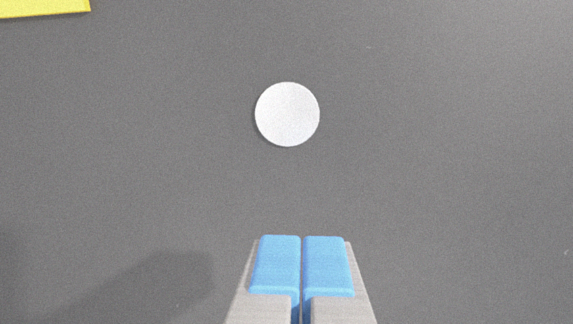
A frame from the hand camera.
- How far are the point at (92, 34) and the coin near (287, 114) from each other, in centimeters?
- Straight line: 7.3 cm.
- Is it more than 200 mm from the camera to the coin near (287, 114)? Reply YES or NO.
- NO
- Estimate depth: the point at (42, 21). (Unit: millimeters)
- 128 mm.
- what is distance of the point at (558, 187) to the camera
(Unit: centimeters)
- The point at (558, 187) sits about 13.3 cm away.
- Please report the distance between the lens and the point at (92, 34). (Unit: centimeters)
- The point at (92, 34) sits about 12.8 cm away.
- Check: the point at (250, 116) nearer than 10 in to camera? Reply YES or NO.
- YES
